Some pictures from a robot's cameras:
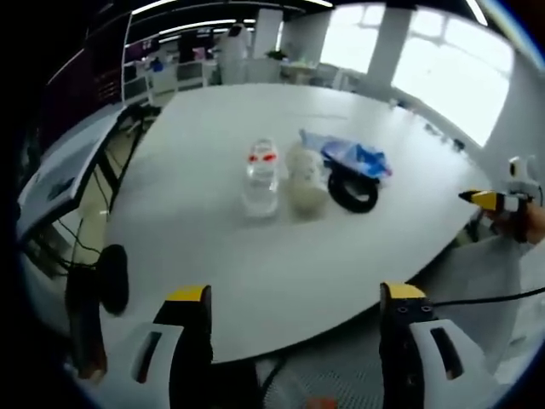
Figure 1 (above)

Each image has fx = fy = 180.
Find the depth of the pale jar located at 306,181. Roughly 25.6 cm.
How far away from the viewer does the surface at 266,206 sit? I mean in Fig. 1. Its depth is about 27.8 cm.
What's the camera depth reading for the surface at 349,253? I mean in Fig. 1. I'd estimate 24.7 cm.
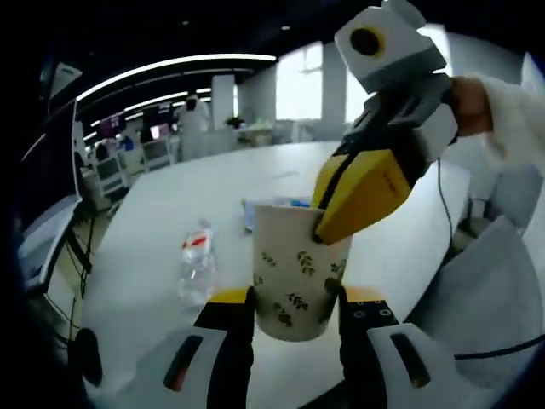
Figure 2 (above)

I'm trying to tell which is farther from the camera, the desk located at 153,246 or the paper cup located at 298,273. I think the desk.
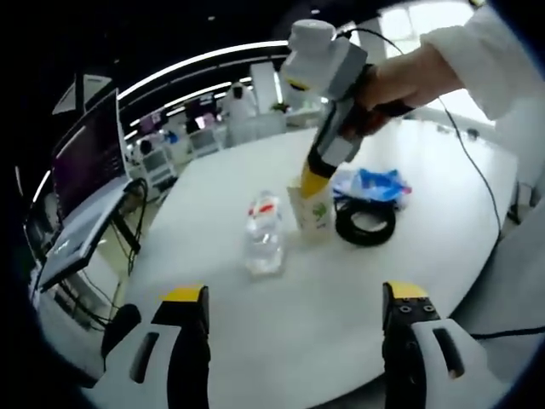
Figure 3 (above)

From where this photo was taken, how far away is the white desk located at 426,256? The depth is 19.9 cm.
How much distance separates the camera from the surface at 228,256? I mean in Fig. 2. Roughly 29.7 cm.
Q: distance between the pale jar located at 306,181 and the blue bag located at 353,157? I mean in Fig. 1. Approximately 12.6 cm.
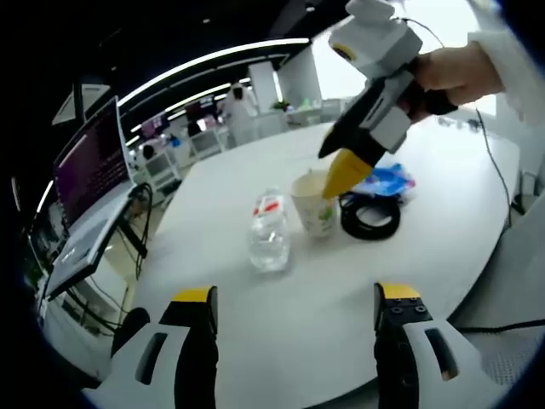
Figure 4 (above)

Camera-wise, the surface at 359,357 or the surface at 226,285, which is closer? The surface at 359,357, I think.
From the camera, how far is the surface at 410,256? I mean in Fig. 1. About 25.6 cm from the camera.
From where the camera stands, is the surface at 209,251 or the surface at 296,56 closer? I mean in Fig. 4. The surface at 209,251 is the nearer one.
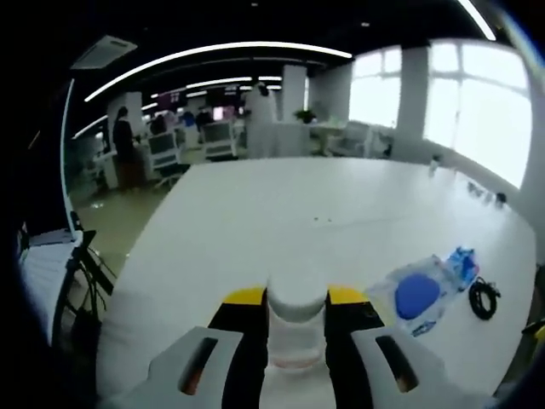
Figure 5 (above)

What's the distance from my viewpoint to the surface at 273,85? That's 472.5 cm.
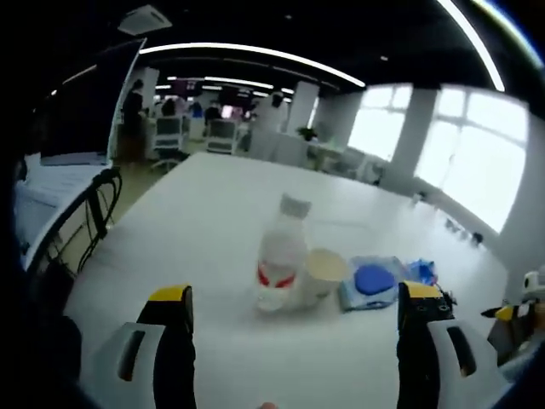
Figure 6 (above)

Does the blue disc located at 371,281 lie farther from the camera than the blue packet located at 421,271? nope
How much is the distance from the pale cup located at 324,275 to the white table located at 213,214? roughly 31.8 cm
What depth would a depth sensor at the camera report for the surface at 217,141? I'd estimate 230.5 cm.
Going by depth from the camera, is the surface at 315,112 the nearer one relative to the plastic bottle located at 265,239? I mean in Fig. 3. nope
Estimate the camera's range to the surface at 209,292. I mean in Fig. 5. 25.7 cm, roughly.
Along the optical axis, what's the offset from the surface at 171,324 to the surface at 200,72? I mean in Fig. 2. By about 330.8 cm.
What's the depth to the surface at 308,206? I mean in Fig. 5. 50.7 cm from the camera.
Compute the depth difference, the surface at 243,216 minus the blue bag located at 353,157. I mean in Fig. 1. -5.2 cm.
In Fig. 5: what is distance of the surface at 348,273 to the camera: Estimated at 30.6 cm.
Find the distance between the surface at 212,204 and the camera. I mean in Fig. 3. The depth is 42.9 cm.
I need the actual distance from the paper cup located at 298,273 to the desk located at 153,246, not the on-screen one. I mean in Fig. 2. Close to 37.2 cm.
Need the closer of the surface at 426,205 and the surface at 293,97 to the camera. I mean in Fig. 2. I'd say the surface at 426,205.
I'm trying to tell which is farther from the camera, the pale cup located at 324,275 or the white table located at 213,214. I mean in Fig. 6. My answer is the white table.
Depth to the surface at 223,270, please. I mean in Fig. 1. 20.5 cm.
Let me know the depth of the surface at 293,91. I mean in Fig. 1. Estimated at 81.4 cm.
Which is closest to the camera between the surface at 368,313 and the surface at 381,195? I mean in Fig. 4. The nearer one is the surface at 368,313.
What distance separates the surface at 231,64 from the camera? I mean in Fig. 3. Roughly 365.6 cm from the viewpoint.
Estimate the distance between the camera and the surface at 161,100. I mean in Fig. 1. Depth: 259.7 cm.
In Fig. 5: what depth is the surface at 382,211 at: About 49.6 cm.
